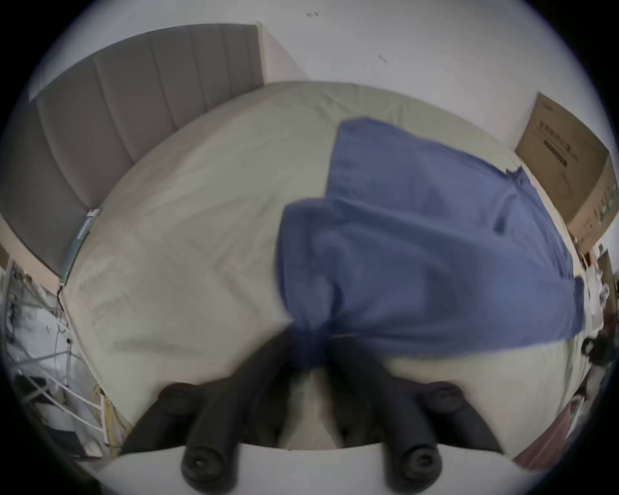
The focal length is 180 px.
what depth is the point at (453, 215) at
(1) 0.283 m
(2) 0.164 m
2

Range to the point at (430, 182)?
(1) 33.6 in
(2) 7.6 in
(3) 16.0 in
2

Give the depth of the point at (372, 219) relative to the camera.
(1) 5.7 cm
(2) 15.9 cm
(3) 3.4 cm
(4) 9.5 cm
2

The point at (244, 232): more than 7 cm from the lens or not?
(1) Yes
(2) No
1

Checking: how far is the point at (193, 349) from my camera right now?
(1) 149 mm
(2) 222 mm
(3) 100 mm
3

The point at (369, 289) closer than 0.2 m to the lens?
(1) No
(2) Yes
2

